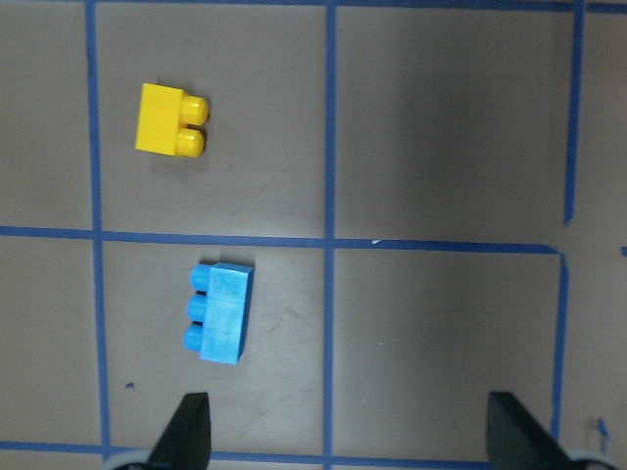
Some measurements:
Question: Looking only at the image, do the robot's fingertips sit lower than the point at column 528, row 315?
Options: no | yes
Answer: yes

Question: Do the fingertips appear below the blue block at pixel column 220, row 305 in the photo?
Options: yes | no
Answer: yes

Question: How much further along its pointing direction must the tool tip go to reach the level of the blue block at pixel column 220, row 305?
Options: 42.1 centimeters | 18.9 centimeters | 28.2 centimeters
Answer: 28.2 centimeters

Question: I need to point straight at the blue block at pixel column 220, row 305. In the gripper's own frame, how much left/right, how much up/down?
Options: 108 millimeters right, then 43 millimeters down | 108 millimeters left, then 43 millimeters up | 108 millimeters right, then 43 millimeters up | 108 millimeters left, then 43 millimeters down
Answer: 108 millimeters left, then 43 millimeters down

